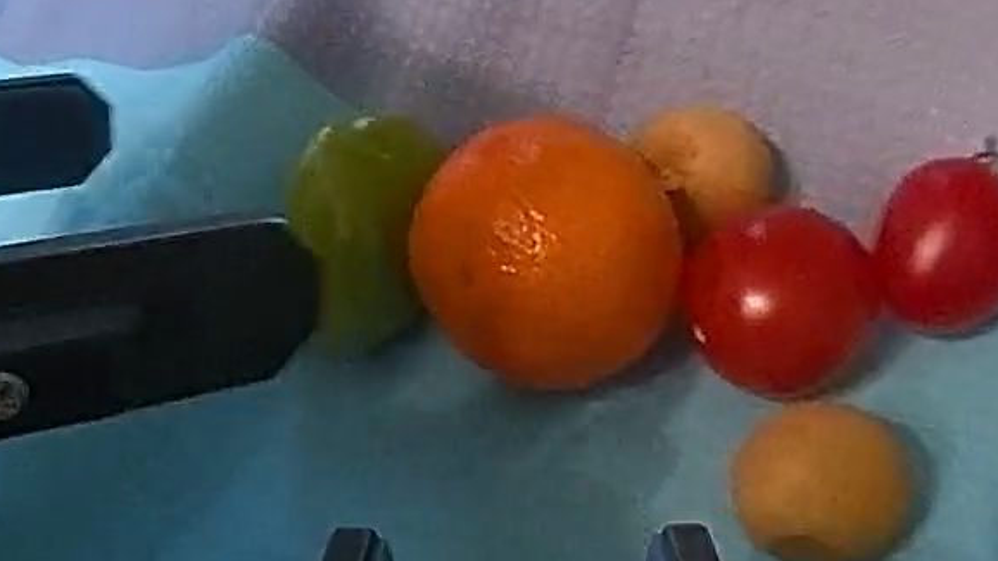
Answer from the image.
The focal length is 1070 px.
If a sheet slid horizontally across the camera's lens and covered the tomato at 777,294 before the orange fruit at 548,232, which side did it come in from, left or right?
right
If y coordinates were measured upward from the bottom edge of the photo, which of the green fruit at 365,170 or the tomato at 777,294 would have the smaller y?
the tomato
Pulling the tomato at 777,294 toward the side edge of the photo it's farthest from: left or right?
left
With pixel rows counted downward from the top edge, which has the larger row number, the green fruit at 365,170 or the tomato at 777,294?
the tomato
